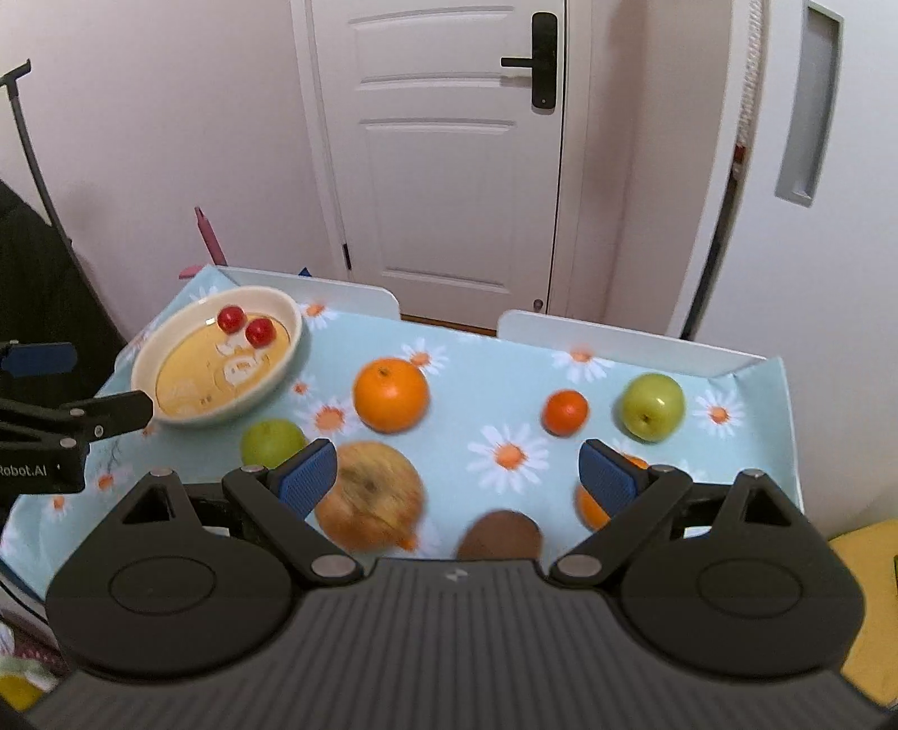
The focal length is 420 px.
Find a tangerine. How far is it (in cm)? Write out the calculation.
Location: (391, 393)
Edges: (353, 395), (429, 395)
Span in the image = 429 - 353 = 76 px
Physical span: about 6.0 cm
Depth = focal length * physical span / span in the image = 420 * 6.0 / 76 = 33.2 cm
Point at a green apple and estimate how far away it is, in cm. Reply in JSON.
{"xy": [653, 404], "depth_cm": 29.3}
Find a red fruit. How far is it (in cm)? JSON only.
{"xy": [232, 318], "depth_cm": 42.1}
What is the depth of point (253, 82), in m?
0.93
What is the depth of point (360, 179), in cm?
132.3
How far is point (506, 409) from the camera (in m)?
0.35
